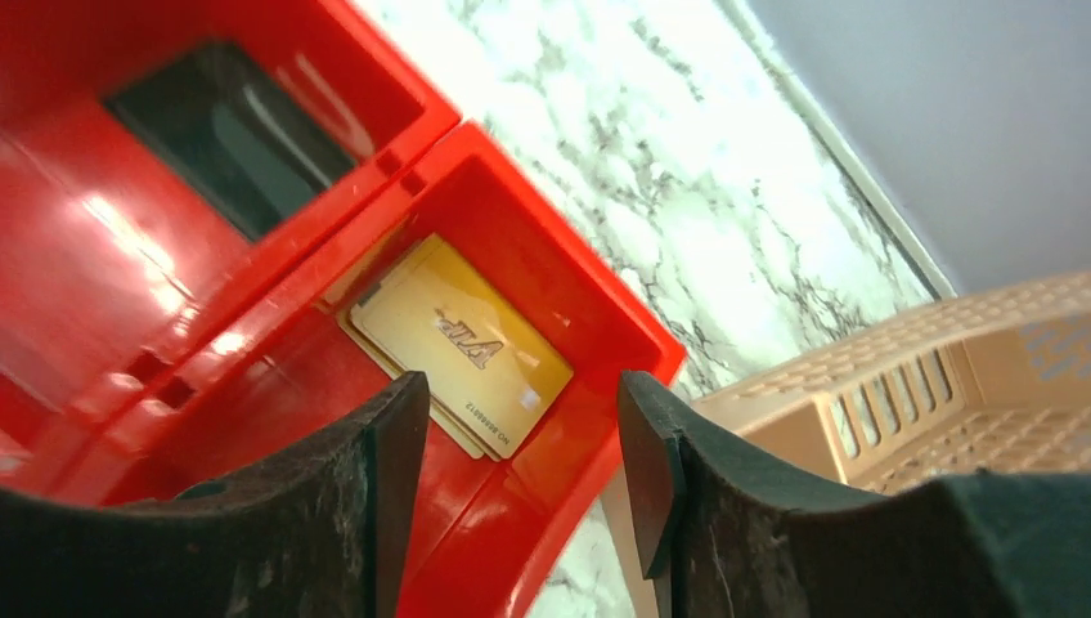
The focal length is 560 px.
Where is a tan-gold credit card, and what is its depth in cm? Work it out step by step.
Pixel: (438, 321)
Opposite edges: (386, 275), (544, 411)
Span in pixels = √((544 - 386)² + (411 - 275)²) = 208 px
Physical span ≈ 9.3 cm
Distance from the camera = focal length × physical span / span in pixels = 560 × 9.3 / 208 = 25.0 cm
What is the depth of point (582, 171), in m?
0.312
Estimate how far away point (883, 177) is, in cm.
43.0
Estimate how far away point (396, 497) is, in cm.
11.5
